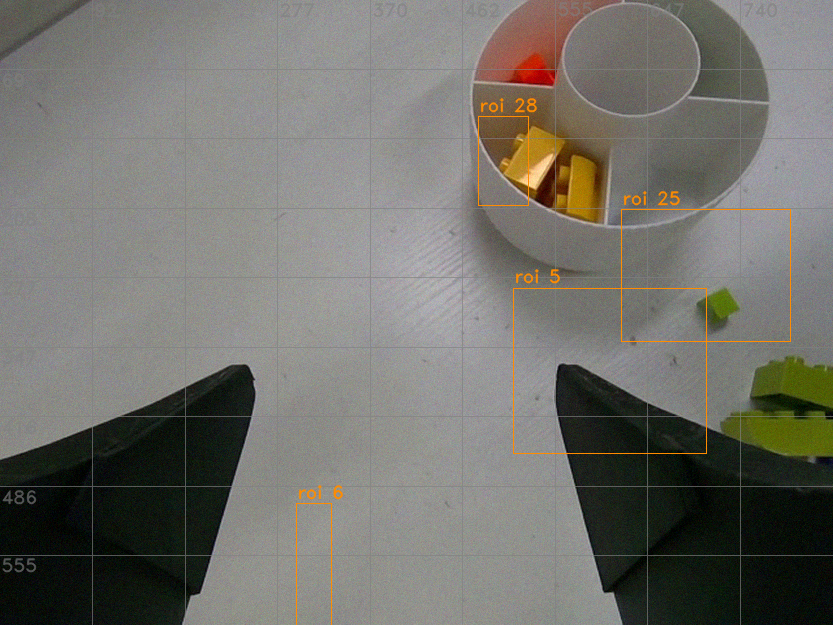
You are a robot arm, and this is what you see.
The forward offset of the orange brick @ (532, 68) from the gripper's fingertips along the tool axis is twenty-four centimetres.
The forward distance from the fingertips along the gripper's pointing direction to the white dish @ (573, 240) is twelve centimetres.
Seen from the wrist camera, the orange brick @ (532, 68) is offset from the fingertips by eight centimetres to the right.
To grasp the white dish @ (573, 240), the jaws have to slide right.
